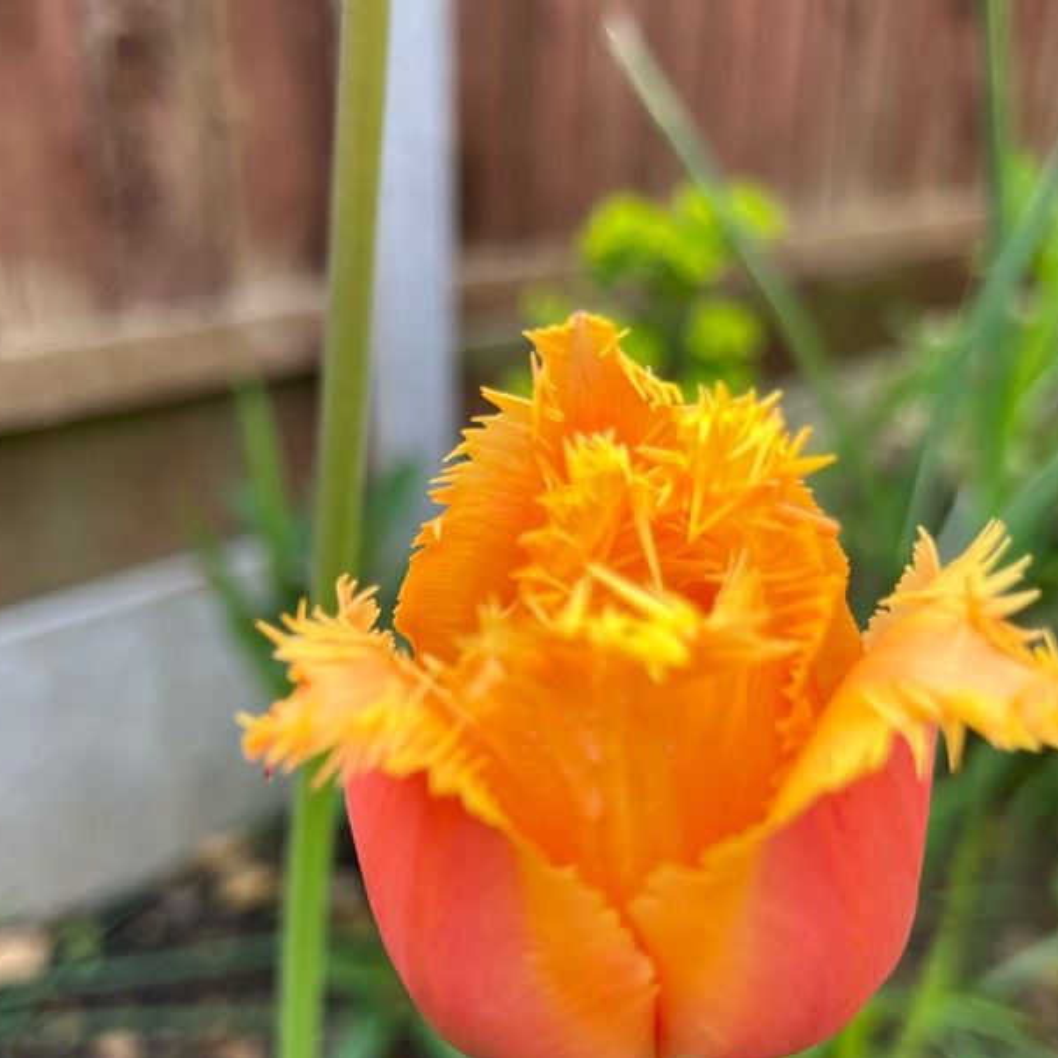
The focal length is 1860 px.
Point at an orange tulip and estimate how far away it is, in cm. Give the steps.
Location: (652, 730)
Edge pixels: (456, 1039), (821, 463)
Apparent size = √((821 - 456)² + (1039 - 463)²) = 682 px
Actual size ≈ 5.5 cm
Distance = focal length × actual size / apparent size = 1860 × 5.5 / 682 = 15.0 cm
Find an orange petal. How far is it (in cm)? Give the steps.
Location: (786, 925)
Edge pixels: (659, 1041), (927, 795)
Apparent size = √((927 - 659)² + (1041 - 795)²) = 364 px
Actual size ≈ 2.9 cm
Distance = focal length × actual size / apparent size = 1860 × 2.9 / 364 = 14.8 cm
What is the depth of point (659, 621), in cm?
14.3
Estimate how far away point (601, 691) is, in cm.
14.8
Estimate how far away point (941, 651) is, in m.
0.14
